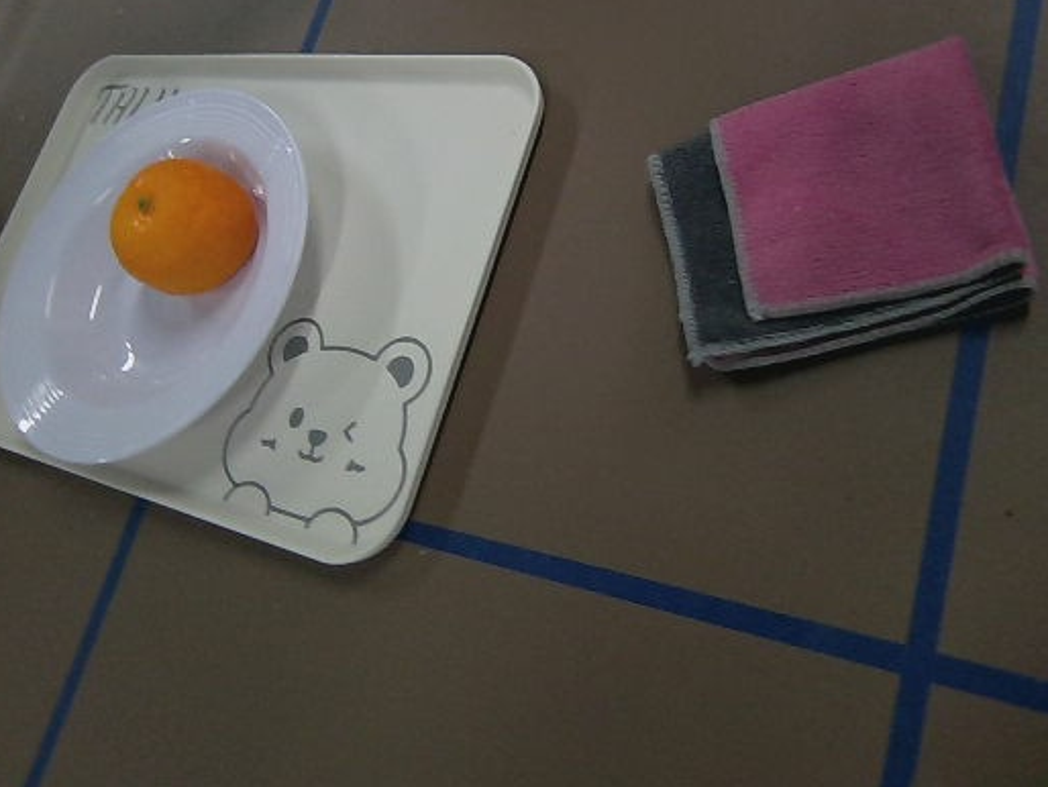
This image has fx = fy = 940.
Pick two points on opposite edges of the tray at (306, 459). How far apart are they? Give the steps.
True size ≈ 26.4 cm
Opposite edges: (152, 500), (309, 56)
Apparent size = sqrt((309 - 152)^2 + (500 - 56)^2) = 471 px
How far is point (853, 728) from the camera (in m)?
0.324
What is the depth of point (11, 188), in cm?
66.1
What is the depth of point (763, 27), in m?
0.441
